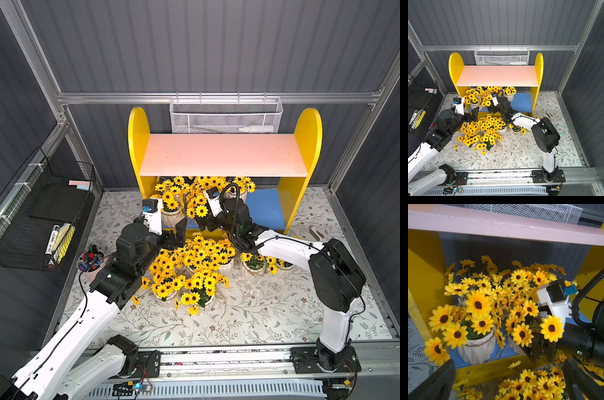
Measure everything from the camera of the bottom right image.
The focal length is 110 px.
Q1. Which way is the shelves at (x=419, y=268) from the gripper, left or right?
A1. left

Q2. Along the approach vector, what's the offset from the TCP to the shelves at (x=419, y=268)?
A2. 9 cm

